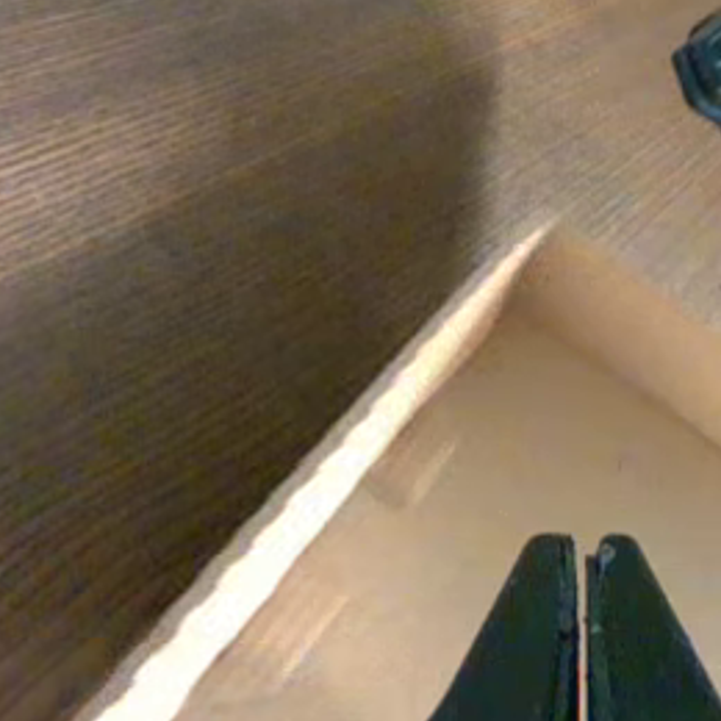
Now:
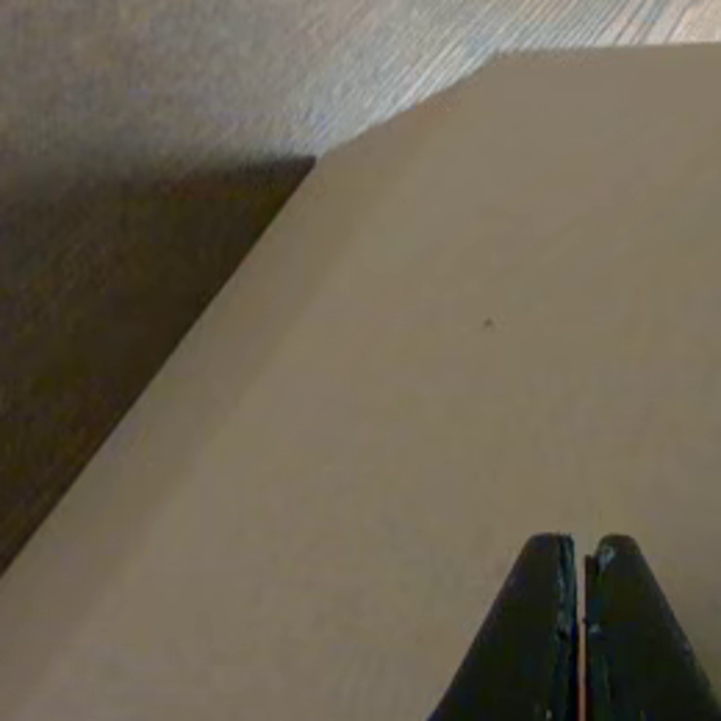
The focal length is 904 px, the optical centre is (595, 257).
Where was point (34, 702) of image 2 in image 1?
out of view
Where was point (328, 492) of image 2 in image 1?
out of view
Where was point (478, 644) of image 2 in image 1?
on the gripper
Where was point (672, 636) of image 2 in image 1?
on the gripper
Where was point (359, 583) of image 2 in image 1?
out of view
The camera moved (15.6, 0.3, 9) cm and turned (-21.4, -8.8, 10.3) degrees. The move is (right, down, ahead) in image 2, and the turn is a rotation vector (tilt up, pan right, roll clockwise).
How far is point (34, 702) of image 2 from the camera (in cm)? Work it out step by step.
Same point in image 1: out of view, so can't triangulate
Depth ≈ 13.5 cm
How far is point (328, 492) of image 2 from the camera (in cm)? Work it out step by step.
Same point in image 1: out of view, so can't triangulate
Depth ≈ 13.1 cm
